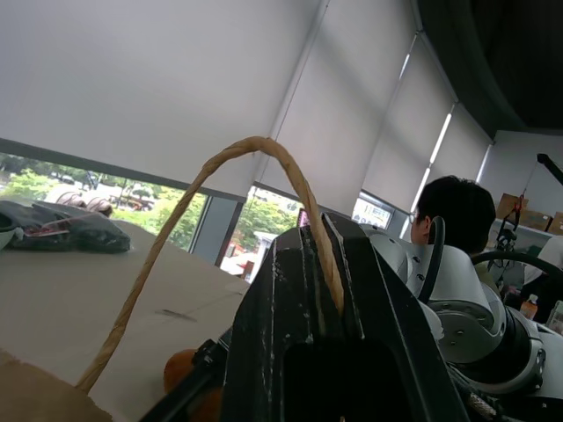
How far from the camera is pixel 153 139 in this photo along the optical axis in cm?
105.7

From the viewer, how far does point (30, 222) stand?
52.4 centimetres

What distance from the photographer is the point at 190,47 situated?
107.3 cm

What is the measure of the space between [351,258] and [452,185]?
3.072 ft

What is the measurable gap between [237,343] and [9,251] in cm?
59.6

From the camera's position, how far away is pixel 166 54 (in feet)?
3.321

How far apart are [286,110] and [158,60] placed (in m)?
0.718

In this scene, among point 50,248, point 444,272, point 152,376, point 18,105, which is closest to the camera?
point 444,272

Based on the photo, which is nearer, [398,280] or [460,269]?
[398,280]

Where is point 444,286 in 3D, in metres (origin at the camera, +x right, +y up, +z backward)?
(0.104, -0.049, -0.219)

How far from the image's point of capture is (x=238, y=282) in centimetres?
73.7

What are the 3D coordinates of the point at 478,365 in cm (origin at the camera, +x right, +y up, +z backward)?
(13.8, -11.1, -24.1)

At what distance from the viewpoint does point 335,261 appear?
6.8 cm

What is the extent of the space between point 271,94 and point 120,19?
705 millimetres

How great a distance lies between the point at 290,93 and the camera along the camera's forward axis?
1600 millimetres

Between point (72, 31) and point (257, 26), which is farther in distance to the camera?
point (257, 26)

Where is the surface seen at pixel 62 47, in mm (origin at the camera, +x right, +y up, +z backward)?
(-495, 364, -774)

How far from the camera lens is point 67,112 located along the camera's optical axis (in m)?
0.820

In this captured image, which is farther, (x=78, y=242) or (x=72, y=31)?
(x=72, y=31)

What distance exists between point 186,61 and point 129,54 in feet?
0.658

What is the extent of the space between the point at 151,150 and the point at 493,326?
1.030 meters

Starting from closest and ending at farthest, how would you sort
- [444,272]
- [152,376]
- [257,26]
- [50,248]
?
[444,272] → [152,376] → [50,248] → [257,26]

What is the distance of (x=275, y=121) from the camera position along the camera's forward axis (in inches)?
61.27
